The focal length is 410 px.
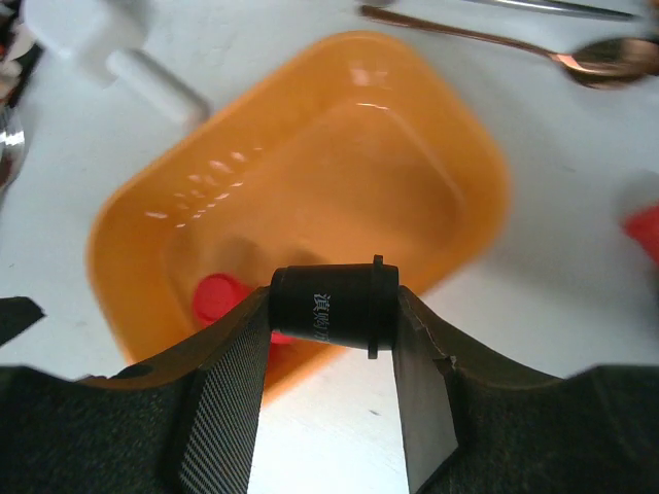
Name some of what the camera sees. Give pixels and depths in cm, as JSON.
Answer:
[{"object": "black capsule", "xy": [330, 293], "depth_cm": 13.4}, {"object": "copper-coloured spoon", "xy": [577, 57], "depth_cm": 27.4}]

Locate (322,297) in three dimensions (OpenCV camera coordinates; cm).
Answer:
(-0.3, 1.6, 13.4)

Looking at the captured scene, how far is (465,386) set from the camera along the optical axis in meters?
0.06

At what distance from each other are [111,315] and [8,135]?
0.24 metres

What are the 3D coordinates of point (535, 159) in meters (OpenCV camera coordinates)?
(0.140, -0.062, 0.276)

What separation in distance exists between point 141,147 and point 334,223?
181mm

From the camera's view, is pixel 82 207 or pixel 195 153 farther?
pixel 82 207

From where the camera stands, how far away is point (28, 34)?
14.26 inches

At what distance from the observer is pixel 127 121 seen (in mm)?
345

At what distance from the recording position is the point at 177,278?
1.011 ft

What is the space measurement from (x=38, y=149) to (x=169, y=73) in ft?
0.45

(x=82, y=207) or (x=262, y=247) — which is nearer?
(x=262, y=247)

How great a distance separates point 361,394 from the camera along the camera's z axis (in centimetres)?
27.2

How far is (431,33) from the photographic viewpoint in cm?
30.5

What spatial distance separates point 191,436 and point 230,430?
0.03 m

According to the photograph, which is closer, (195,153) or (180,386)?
(180,386)

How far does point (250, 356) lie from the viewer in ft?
0.36

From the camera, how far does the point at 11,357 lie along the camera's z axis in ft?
1.08
